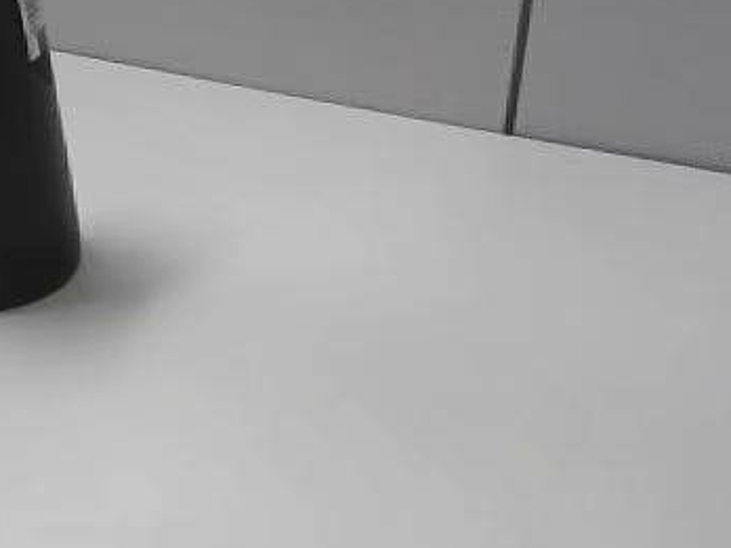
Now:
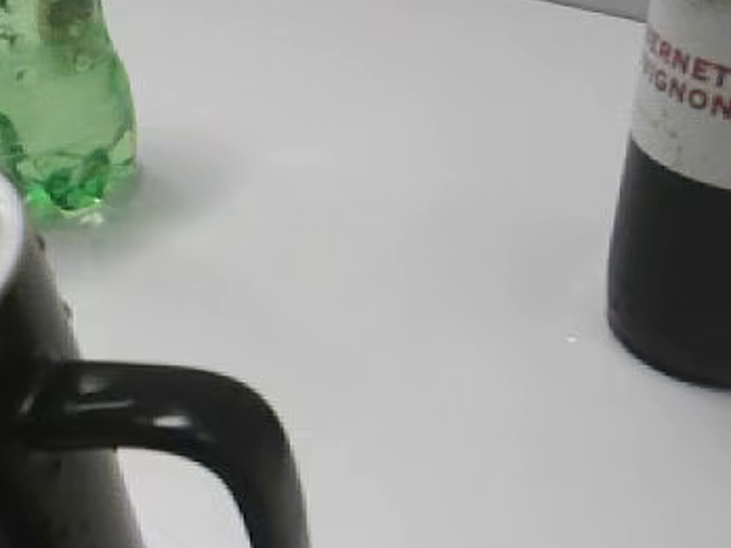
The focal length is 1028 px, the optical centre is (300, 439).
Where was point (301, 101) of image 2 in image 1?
out of view
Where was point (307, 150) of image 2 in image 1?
out of view
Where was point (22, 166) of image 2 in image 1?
out of view
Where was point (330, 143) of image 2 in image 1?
out of view
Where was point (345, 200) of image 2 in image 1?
out of view
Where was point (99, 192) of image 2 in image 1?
out of view
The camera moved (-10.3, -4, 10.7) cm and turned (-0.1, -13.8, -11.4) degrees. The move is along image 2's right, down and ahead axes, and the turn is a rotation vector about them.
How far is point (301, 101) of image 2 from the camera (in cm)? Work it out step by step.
Match in image 1: out of view, so can't triangulate
Estimated depth ≈ 35.7 cm
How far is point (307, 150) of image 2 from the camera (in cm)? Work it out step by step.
Match in image 1: out of view, so can't triangulate
Estimated depth ≈ 32.9 cm
